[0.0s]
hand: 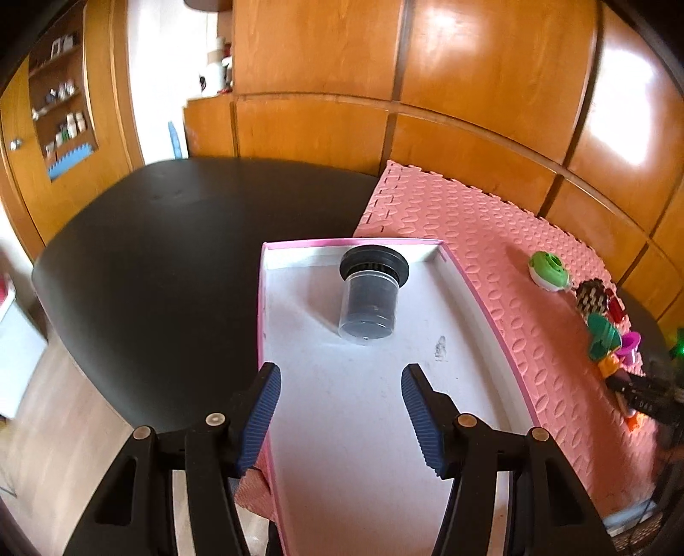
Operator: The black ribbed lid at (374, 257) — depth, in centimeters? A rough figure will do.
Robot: 20 cm
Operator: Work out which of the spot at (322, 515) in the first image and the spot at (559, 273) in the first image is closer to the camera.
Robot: the spot at (322, 515) in the first image
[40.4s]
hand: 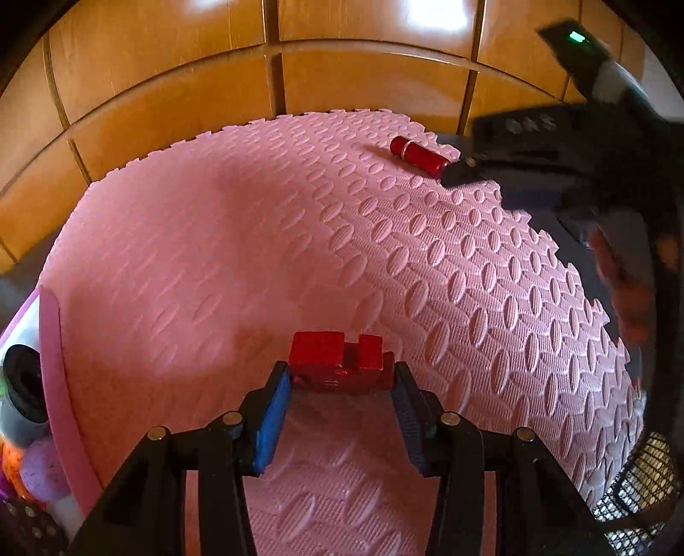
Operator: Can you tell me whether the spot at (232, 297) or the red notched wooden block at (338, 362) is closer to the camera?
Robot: the red notched wooden block at (338, 362)
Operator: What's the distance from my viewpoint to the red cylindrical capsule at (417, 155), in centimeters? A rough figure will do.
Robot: 24 cm
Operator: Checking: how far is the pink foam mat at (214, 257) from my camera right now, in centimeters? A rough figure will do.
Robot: 17 cm
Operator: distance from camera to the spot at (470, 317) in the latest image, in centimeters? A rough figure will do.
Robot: 15 cm
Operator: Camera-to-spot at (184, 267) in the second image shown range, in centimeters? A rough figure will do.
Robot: 17 cm
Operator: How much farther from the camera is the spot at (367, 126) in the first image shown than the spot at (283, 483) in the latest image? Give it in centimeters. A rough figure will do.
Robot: 36 cm
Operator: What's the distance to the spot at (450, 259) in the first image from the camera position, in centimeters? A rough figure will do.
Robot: 25 cm
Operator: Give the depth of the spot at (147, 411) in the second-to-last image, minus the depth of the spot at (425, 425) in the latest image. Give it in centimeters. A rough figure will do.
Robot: 11 cm
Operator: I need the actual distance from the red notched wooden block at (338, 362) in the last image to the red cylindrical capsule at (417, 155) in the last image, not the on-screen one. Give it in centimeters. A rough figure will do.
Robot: 24 cm
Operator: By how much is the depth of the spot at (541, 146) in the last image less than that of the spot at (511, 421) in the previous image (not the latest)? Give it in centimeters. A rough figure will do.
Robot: 10 cm
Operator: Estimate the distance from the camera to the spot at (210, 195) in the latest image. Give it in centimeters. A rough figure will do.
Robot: 22 cm
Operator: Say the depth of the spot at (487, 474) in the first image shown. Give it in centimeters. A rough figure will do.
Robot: 5 cm
